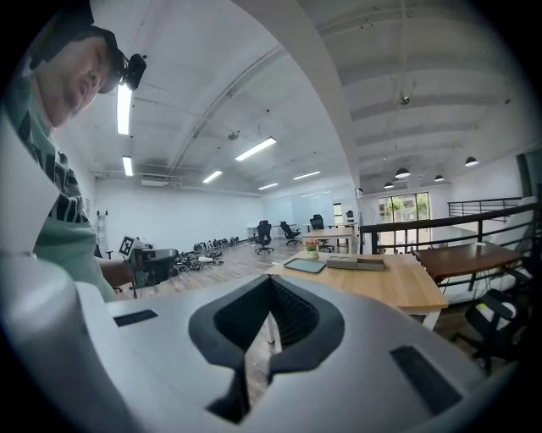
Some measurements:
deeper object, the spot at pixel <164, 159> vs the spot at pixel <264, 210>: spot at pixel <264, 210>
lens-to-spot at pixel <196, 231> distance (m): 5.0
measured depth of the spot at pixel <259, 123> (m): 2.9
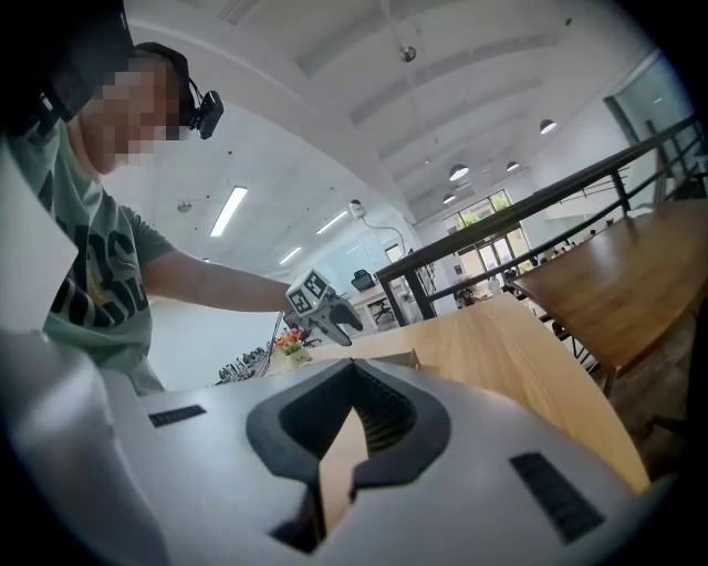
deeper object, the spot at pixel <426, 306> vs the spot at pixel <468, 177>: spot at pixel <468, 177>
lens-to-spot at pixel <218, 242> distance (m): 3.9
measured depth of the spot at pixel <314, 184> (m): 3.9
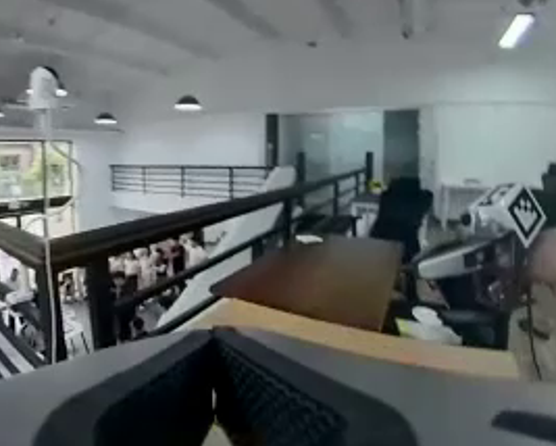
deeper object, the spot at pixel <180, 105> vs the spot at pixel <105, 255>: spot at pixel <180, 105>
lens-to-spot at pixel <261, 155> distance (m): 6.9
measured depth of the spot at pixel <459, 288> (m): 0.4
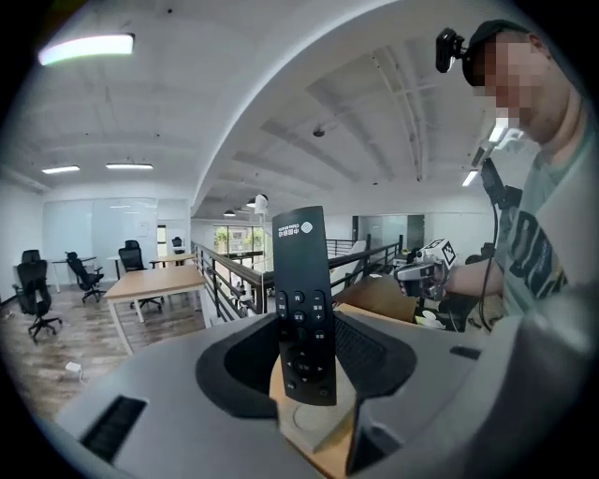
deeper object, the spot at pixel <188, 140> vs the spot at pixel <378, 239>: spot at pixel <378, 239>
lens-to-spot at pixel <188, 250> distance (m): 3.9
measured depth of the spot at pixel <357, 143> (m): 3.2
